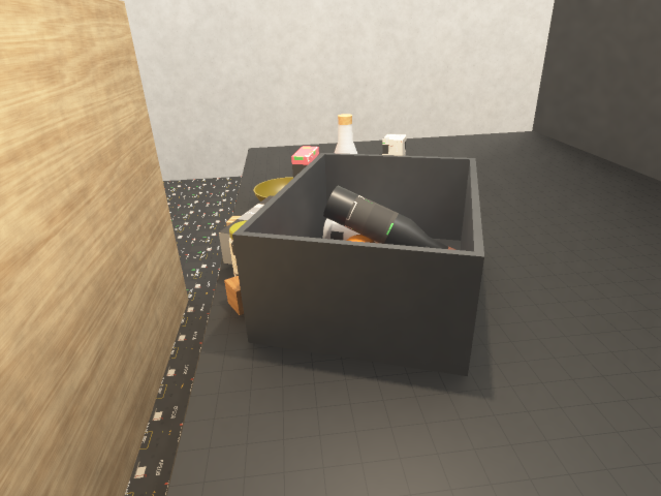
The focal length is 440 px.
What's the z-distance of the bottle @ (x=376, y=221) from the camera? [mm] Roughly is fine.
~723 mm
Tell me the distance from the camera to the spot at (x=562, y=43). [mm] Roughly is fine.
~1528 mm
How far is the spot at (x=241, y=205) from where the picture was taken? [mm] Roughly is fine.
~1116 mm
how far is it the spot at (x=256, y=273) to the bottle @ (x=376, y=221)
[mm] Roughly is fine.
~246 mm
How far does the camera sit from the spot at (x=503, y=436)? [mm] Roughly is fine.
~467 mm
For this image, determine the depth of the spot at (x=46, y=453). [mm] Roughly is fine.
~806 mm
